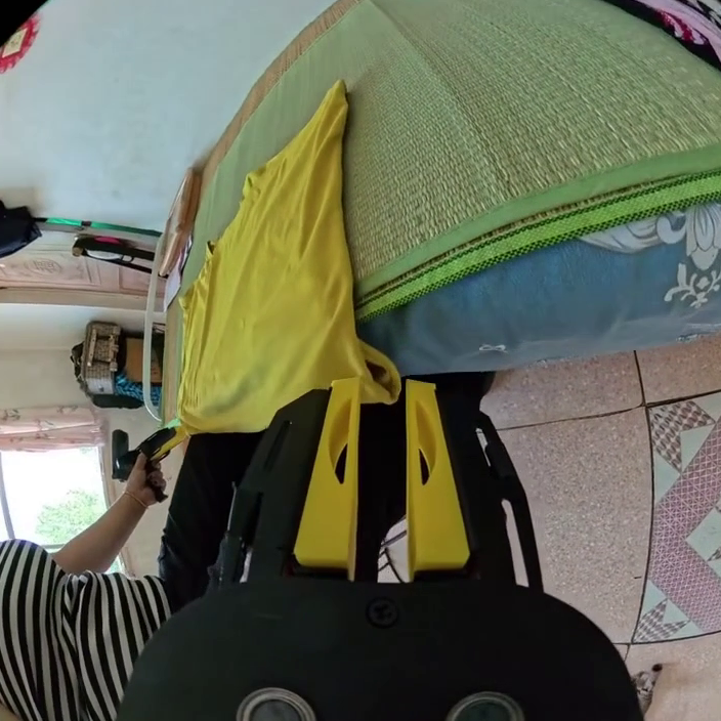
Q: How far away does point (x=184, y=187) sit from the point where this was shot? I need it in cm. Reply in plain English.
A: 99.6 cm, roughly.
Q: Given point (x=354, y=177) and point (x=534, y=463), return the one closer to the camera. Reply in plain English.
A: The nearer one is point (x=354, y=177).
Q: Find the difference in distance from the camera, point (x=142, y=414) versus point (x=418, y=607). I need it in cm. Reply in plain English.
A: Something like 271.6 cm.
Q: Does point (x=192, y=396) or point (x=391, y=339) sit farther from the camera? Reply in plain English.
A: point (x=192, y=396)
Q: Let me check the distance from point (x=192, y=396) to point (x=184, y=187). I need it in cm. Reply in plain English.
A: Close to 97.7 cm.
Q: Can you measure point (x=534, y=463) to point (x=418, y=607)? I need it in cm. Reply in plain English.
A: It comes to 75.4 cm.
